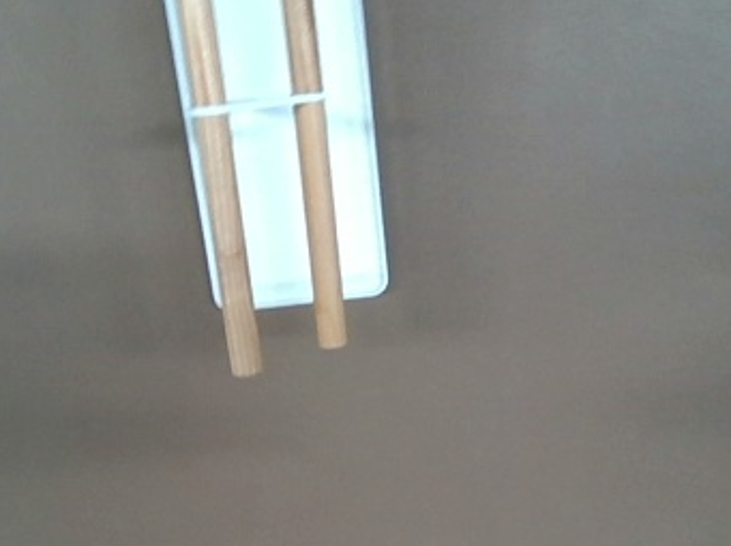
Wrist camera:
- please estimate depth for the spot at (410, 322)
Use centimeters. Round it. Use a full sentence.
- In camera coordinates, the spot at (410, 322) has a depth of 51 cm.
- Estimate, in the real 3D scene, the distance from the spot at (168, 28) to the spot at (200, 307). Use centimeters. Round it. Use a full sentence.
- The segment joining the spot at (168, 28) and the spot at (200, 307) has a length of 16 cm.
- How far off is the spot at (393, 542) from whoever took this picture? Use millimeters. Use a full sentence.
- The camera is separated from the spot at (393, 542) by 544 mm.
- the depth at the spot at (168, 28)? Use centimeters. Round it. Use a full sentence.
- In this image, the depth of the spot at (168, 28) is roughly 48 cm.
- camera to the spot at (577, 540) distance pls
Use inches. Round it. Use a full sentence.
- The camera sees the spot at (577, 540) at a depth of 21 in.
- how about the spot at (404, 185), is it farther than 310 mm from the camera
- Yep
